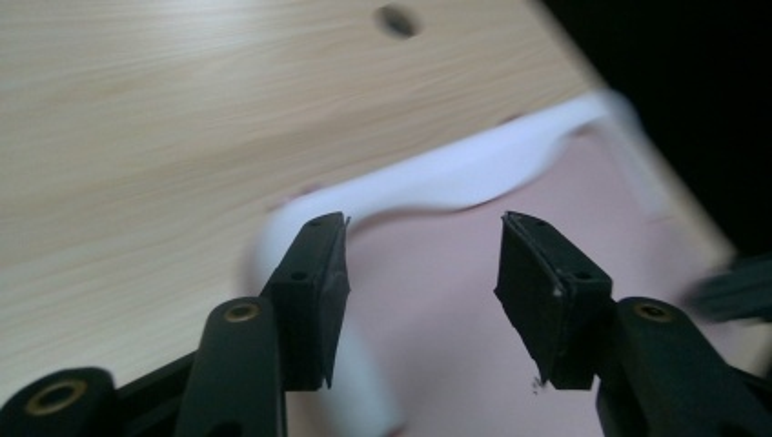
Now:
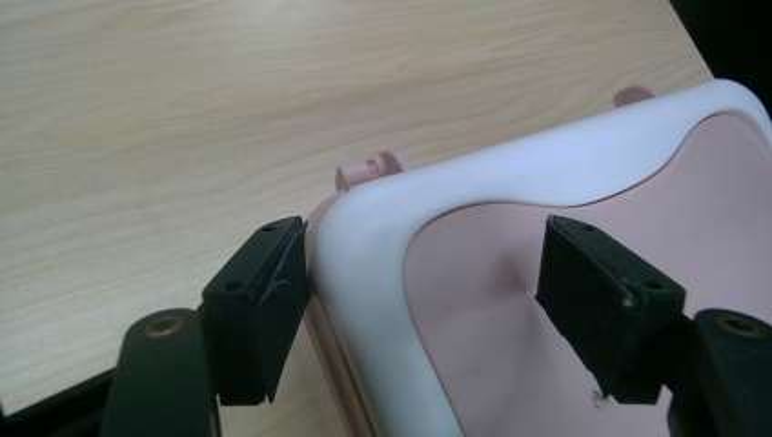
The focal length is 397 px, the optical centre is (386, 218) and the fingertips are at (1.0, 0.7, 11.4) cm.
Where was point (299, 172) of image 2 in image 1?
[244, 215]
